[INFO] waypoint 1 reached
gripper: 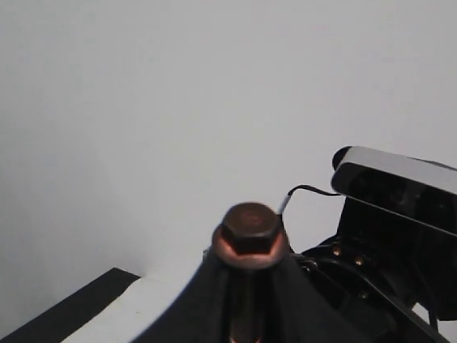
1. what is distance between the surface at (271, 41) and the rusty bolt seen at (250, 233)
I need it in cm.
roughly 46.6 cm
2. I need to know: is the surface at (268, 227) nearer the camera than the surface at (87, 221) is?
Yes
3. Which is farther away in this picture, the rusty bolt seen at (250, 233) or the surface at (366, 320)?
The surface at (366, 320) lies farther out.
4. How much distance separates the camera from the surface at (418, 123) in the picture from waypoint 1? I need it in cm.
Roughly 49.6 cm.
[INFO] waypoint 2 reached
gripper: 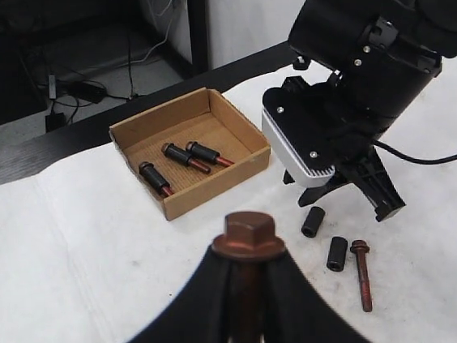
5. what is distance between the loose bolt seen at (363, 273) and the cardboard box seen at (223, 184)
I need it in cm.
About 18.5 cm apart.
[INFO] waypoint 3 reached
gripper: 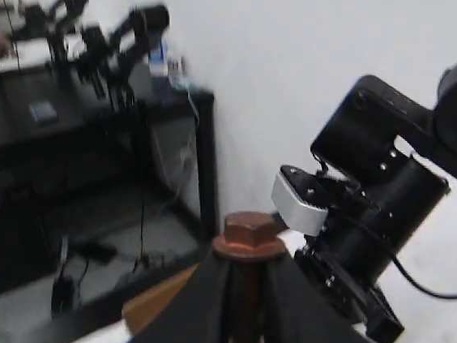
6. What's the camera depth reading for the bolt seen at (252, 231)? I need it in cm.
Looks like 10.5 cm.
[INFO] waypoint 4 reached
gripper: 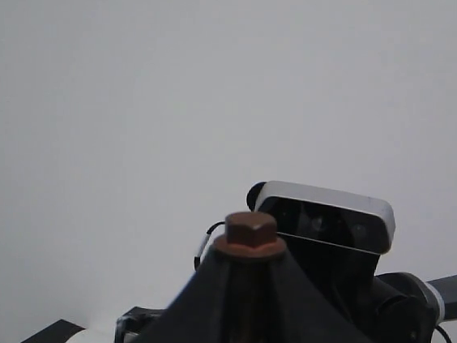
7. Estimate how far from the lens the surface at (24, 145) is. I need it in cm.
Around 68.8 cm.
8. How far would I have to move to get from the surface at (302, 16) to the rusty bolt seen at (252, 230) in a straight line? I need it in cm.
Close to 48.0 cm.
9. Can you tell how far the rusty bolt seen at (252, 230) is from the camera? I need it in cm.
It's roughly 10.4 cm from the lens.
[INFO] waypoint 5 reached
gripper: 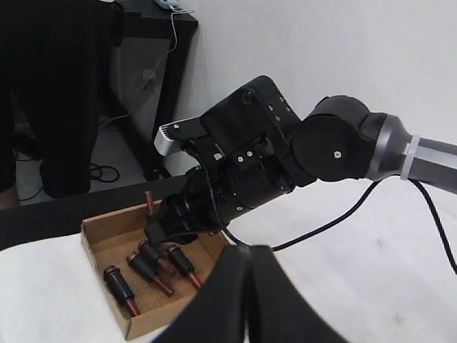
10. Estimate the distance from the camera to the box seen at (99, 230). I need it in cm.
52.0 cm or so.
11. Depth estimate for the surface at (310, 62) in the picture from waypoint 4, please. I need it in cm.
I'd say 53.2 cm.
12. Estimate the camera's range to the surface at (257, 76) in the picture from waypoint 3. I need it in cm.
Around 117.4 cm.
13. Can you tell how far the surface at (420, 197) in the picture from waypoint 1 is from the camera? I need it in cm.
About 19.3 cm.
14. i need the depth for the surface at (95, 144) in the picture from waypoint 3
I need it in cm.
Close to 129.9 cm.
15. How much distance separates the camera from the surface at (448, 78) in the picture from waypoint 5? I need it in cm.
65.0 cm or so.
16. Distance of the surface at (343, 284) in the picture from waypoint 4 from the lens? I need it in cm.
It's roughly 22.1 cm from the lens.
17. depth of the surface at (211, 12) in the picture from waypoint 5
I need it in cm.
Somewhere near 125.8 cm.
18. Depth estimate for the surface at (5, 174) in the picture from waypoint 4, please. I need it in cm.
71.2 cm or so.
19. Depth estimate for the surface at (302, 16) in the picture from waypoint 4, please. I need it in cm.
The camera is 52.1 cm from the surface at (302, 16) in the picture from waypoint 4.
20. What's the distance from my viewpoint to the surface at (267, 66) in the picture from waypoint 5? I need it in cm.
Approximately 106.2 cm.
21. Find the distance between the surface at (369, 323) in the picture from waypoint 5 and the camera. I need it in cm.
The depth is 53.2 cm.
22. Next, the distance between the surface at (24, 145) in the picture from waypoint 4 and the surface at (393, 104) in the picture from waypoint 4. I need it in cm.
I'd say 58.4 cm.
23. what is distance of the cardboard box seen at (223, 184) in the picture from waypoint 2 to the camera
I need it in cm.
48.4 cm or so.
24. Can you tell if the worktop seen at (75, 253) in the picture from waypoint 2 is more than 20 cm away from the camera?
Yes
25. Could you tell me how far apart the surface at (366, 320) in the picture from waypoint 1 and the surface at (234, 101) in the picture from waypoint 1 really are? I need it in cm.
It comes to 42.4 cm.
